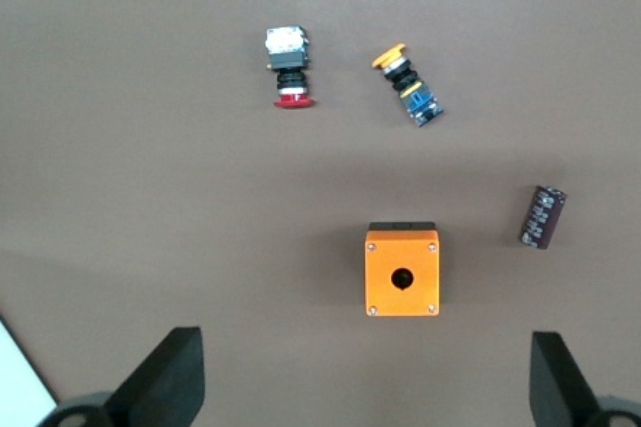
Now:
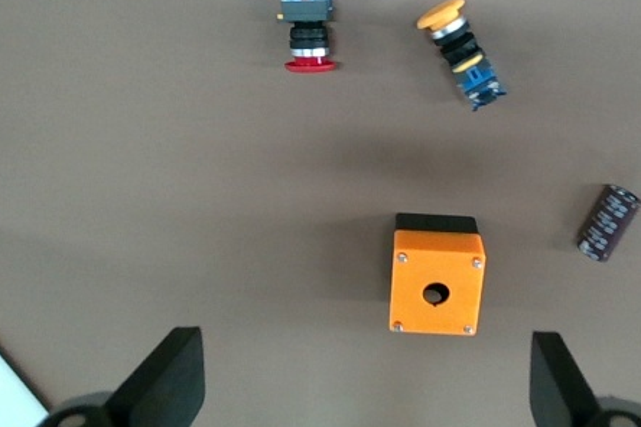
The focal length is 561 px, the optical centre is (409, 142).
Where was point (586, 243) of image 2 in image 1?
[526, 234]
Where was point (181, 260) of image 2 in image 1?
[194, 276]
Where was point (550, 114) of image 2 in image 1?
[483, 130]
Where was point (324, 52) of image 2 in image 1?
[302, 90]
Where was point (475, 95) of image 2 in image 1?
[420, 115]
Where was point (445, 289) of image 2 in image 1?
[409, 273]
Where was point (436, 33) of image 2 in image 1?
[385, 70]
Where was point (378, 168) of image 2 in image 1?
[352, 184]
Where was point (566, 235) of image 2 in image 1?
[510, 230]
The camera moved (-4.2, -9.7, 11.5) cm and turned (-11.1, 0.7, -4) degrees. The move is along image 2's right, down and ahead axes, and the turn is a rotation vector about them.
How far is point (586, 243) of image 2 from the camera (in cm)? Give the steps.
Same point in image 1: (526, 234)
Lens distortion: small
With the camera's turn undone = (526, 234) rotated by (11.1, -0.7, 4) degrees = (514, 132)
Disparity in y = 132 - 243 = -111 px
Pixels from centre = 132 - 142 = -10 px
Depth = (focal length * move down - pixels from centre * move ahead) / disparity = (561 * (-9.7) - (-10) * 11.5) / (-111) = (-5441.7 - (-115)) / (-111) = -5326.7 / (-111) = 48.0 cm
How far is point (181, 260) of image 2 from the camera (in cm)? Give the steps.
Same point in image 1: (194, 276)
Lens distortion: small
With the camera's turn undone = (194, 276) rotated by (11.1, -0.7, 4) degrees = (186, 150)
Disparity in y = 150 - 260 = -110 px
Pixels from centre = 150 - 142 = 8 px
Depth = (focal length * move down - pixels from centre * move ahead) / disparity = (561 * (-9.7) - 8 * 11.5) / (-110) = (-5441.7 - 92) / (-110) = -5533.7 / (-110) = 50.3 cm
